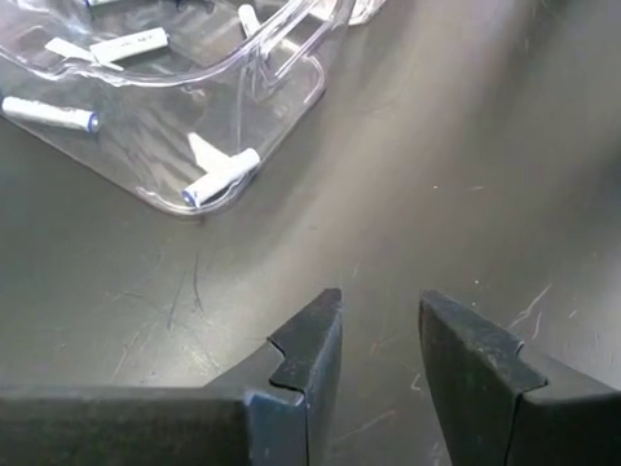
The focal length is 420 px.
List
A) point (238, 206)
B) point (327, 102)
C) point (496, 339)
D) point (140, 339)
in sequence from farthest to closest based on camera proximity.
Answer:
point (327, 102), point (238, 206), point (140, 339), point (496, 339)

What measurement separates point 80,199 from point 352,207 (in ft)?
0.47

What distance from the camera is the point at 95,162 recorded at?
0.23 meters

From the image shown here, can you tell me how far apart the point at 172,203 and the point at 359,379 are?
0.13m

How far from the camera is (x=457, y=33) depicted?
1.066 ft

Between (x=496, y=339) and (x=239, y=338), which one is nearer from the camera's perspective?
(x=496, y=339)

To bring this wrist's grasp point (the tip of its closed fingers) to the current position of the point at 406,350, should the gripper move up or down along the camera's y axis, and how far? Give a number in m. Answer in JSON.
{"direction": "down", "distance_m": 0.039}

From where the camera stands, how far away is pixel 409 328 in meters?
0.21

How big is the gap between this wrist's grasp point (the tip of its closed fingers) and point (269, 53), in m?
0.10

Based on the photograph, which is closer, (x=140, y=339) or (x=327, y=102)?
(x=140, y=339)

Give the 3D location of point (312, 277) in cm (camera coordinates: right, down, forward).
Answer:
(0.1, 2.3, 22.1)

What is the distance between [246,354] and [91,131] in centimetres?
14.5

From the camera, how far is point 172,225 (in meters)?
0.22

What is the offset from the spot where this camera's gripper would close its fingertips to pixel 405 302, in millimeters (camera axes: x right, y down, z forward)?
(33, 17, 113)

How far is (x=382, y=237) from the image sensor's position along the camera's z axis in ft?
0.78

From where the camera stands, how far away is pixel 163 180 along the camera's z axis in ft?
0.77

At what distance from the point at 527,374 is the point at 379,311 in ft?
0.52

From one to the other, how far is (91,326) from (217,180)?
92 mm

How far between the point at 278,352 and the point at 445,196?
8.26 inches

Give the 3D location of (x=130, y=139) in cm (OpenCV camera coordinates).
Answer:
(-10.0, -5.2, 24.1)

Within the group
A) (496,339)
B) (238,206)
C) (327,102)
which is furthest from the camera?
(327,102)

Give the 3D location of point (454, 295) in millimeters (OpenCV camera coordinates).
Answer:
(80, 35, 226)

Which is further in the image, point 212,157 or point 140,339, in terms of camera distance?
point 212,157

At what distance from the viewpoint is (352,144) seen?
262 millimetres

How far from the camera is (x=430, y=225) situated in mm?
244

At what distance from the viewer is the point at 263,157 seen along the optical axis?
0.817 feet

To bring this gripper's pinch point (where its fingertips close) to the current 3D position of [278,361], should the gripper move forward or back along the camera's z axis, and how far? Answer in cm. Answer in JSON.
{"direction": "back", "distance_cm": 4.2}
